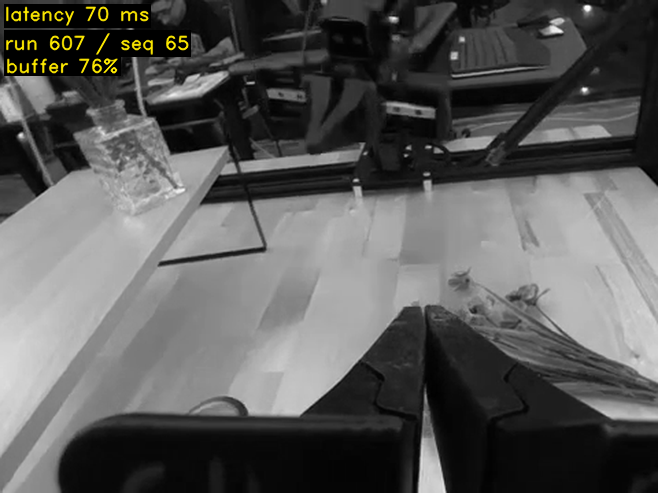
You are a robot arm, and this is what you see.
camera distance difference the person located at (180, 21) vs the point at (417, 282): 2.236 m
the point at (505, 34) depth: 1.066 m
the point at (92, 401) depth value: 0.429 m
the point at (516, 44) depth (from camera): 0.979 m
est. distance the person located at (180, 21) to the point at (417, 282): 2.800 m
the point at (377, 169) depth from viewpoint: 0.695 m
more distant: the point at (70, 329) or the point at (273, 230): The point at (273, 230)
